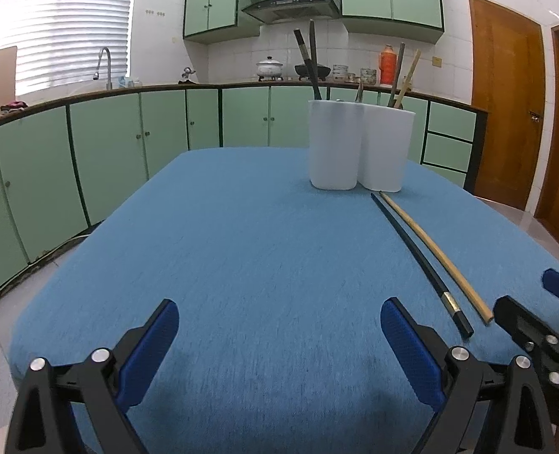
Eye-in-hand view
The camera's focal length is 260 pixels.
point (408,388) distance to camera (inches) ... 4
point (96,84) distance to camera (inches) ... 50
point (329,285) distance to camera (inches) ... 7
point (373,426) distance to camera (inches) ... 3
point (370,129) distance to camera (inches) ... 12
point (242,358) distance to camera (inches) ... 5
